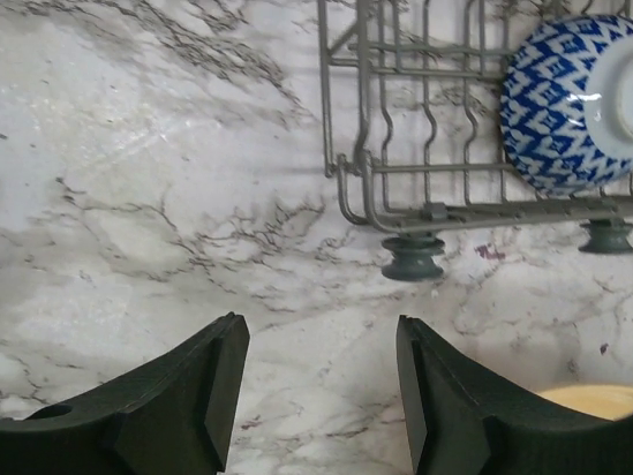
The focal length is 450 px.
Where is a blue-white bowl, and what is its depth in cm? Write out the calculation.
Position in the image: (592, 87)
Edge pixels: (585, 16), (595, 186)
Size in pixels = √((595 − 585)² + (186 − 16)²) = 170 px
Real size ≈ 10.1 cm
Distance = focal length × real size ÷ size in pixels = 450 × 10.1 ÷ 170 = 26.7 cm
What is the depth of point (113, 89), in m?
0.240
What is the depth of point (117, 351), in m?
0.267
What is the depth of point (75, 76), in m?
0.234
